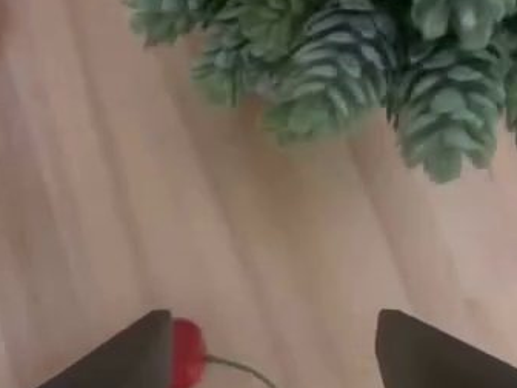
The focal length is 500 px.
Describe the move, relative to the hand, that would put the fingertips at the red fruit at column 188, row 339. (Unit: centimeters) left by 2.6 centimetres, down by 3.6 centimetres, forward by 5.2 centimetres
